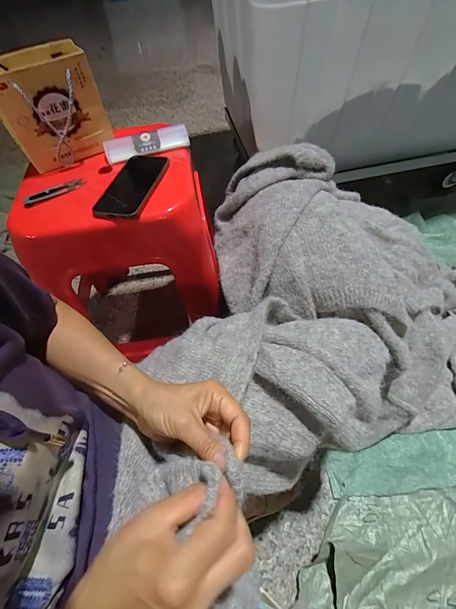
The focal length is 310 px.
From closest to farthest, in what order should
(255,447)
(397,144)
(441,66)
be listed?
(255,447) < (441,66) < (397,144)

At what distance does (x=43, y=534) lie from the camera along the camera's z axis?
25.6cm

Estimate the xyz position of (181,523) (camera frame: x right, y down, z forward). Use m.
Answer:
(-0.036, 0.169, 0.239)

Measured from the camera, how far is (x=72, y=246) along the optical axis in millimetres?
492

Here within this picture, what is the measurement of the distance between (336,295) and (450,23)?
689 mm

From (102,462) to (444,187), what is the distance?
1.33m

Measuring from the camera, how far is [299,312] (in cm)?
51.9

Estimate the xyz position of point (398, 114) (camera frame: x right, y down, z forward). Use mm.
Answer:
(475, -529, 856)

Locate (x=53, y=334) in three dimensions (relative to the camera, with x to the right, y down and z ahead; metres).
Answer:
(-0.206, 0.035, 0.365)

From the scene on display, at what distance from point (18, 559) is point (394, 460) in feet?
2.32

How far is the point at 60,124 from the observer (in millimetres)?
507

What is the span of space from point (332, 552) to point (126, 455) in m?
0.47

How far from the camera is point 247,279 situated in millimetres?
579

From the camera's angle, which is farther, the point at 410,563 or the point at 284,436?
the point at 410,563

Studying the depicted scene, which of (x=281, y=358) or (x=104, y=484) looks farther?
(x=281, y=358)

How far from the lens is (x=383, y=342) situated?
0.53 m

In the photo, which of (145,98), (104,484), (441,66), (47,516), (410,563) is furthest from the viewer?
(145,98)

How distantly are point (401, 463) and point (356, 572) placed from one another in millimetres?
234

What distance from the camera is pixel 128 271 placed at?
39.99 inches

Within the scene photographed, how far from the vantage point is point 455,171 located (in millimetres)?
1040

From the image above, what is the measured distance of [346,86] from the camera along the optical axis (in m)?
0.75

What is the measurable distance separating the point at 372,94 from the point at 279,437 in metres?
0.86
